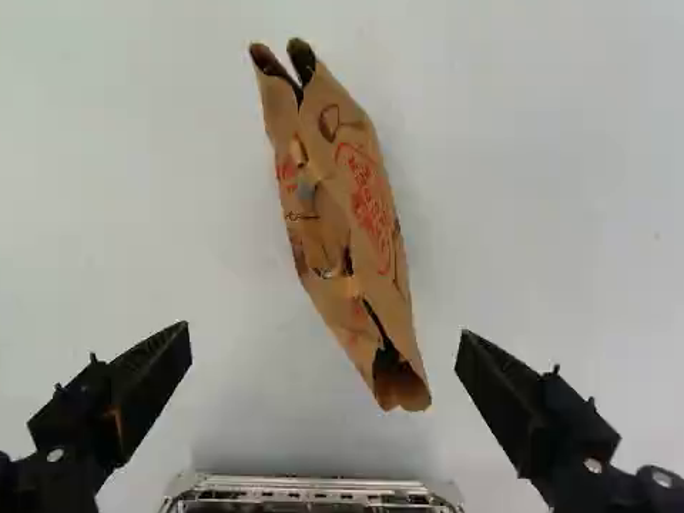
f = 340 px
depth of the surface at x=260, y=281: 23.9 inches
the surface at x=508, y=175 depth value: 23.9 inches
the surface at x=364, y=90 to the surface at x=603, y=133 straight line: 16.4 inches
